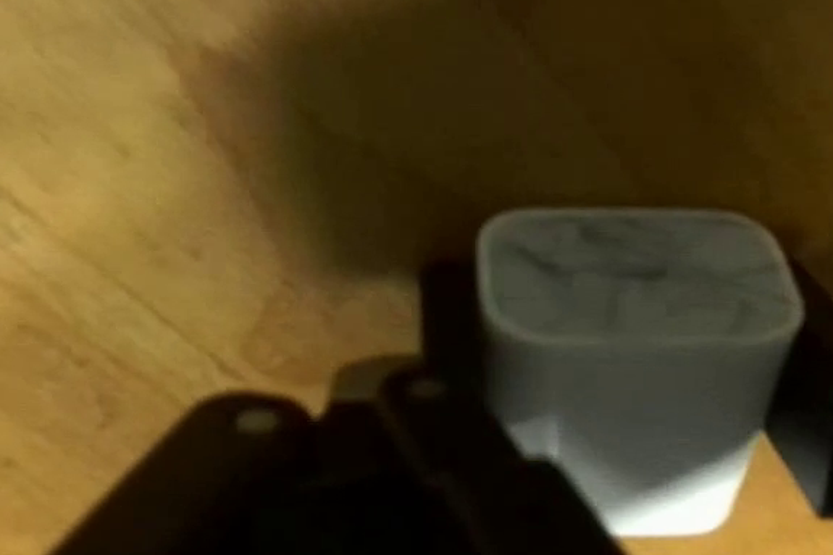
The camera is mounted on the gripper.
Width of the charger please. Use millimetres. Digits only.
37
